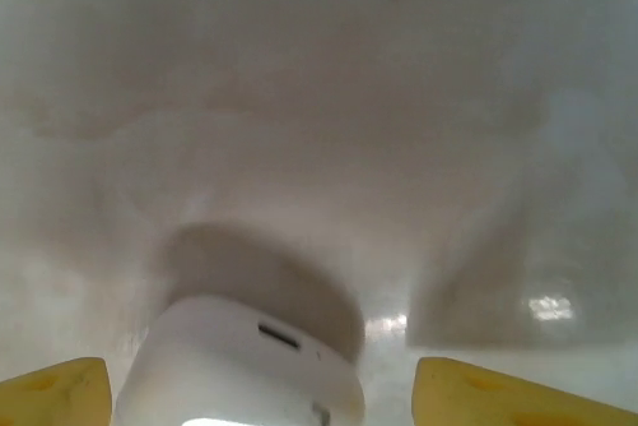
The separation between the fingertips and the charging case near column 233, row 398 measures 0.007 metres.
